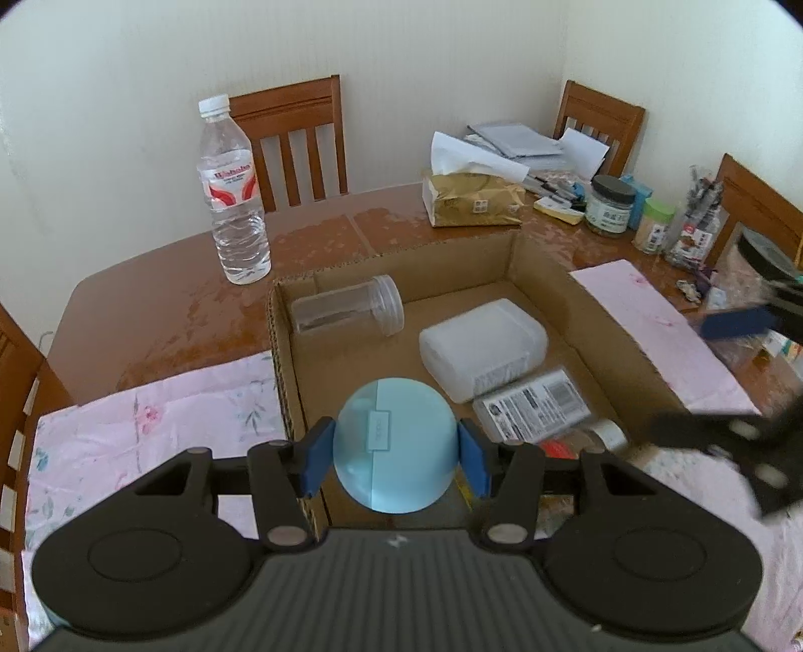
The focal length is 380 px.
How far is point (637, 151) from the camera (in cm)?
99.6
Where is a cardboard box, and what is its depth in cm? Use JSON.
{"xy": [444, 279], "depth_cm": 36.6}
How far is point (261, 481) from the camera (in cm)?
7.9
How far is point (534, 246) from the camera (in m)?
0.341
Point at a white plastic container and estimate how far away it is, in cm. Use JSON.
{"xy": [486, 347], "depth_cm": 26.9}
